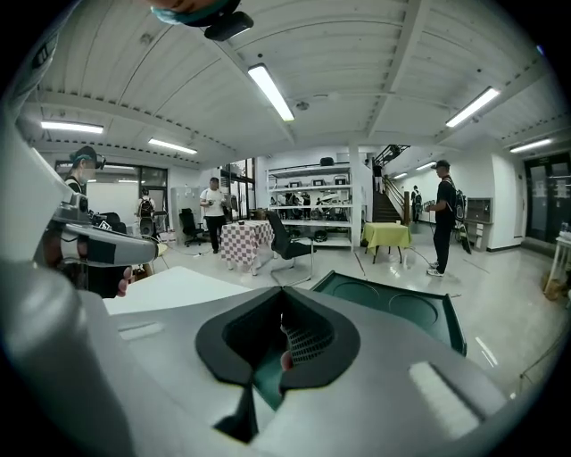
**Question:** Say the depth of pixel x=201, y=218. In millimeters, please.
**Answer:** 4353

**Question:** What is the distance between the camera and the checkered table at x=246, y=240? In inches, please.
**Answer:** 74.9

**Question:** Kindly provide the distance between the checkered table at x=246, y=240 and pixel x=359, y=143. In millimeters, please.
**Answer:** 3417

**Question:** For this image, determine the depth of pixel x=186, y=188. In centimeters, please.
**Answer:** 384.1

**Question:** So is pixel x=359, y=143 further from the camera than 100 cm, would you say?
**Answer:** Yes

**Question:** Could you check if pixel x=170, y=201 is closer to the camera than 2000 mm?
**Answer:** No

